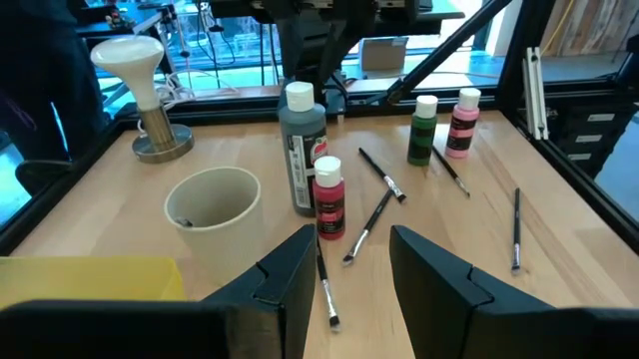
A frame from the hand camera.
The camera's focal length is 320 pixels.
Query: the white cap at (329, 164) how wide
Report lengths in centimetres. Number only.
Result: 2.5
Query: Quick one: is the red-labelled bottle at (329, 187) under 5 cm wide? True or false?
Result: true
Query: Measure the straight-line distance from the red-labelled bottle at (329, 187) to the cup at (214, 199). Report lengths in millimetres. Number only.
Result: 117
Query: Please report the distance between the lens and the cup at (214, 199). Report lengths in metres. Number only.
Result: 0.323
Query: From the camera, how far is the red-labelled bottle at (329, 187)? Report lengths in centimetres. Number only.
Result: 33.0
